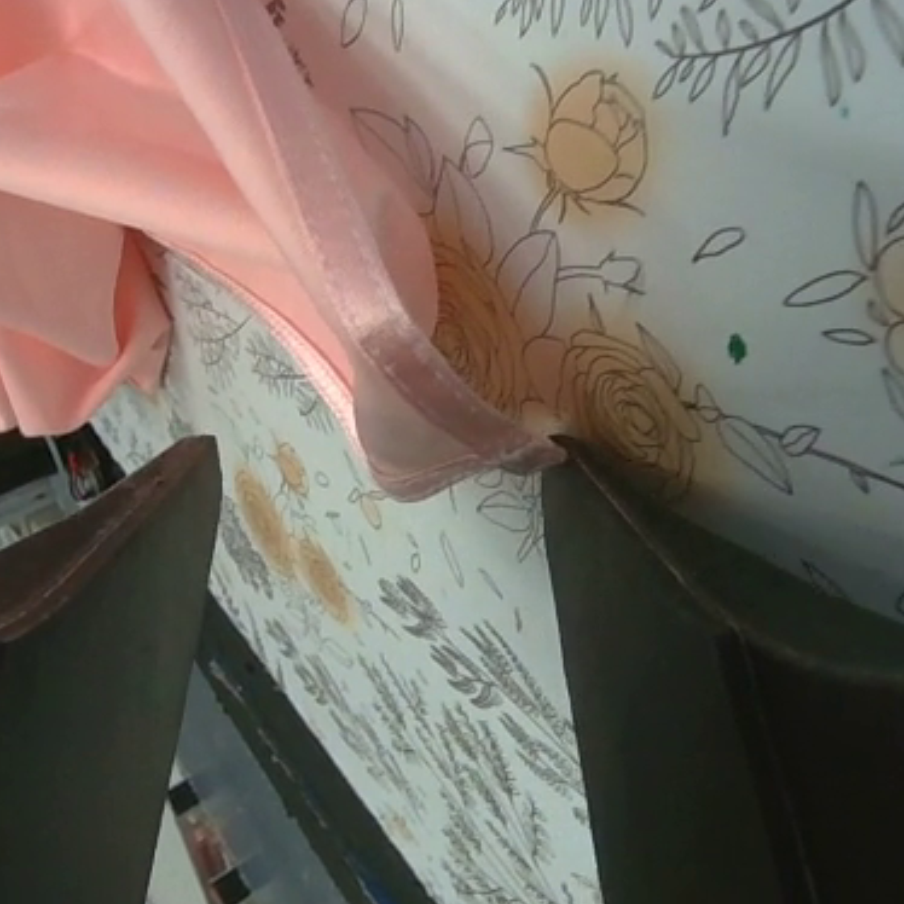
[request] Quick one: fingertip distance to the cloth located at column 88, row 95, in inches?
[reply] 5
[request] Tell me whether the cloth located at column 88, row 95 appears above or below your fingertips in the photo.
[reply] above
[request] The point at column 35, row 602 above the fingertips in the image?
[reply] no
